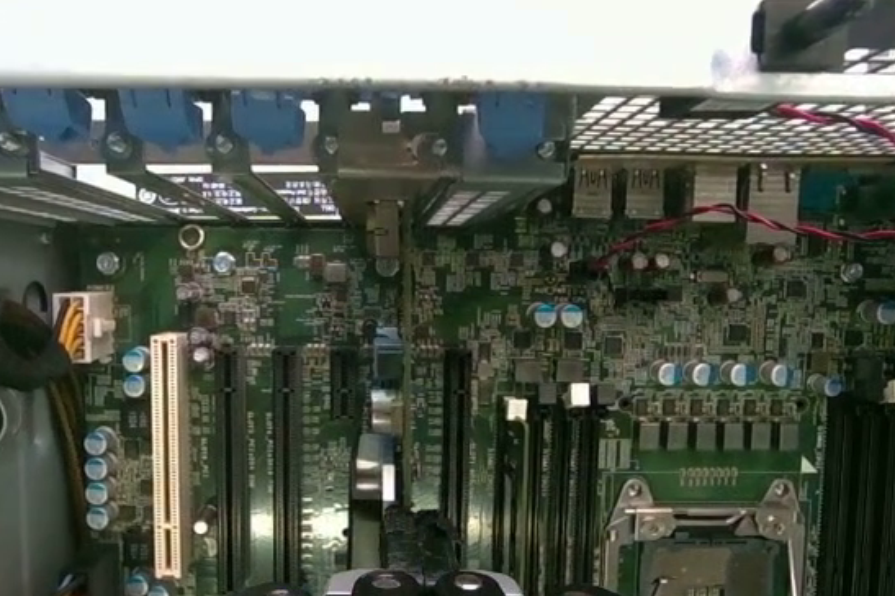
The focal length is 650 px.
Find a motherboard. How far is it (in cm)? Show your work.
Position in the image: (607, 405)
Edge pixels: (87, 388), (860, 424)
Size in pixels = √((860 - 87)² + (424 - 388)²) = 774 px
Physical size ≈ 28.6 cm
Distance = focal length × physical size / size in pixels = 650 × 28.6 / 774 = 24.0 cm
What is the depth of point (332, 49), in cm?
8.2
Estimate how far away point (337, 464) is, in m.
0.237
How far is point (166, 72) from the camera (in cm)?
8.2
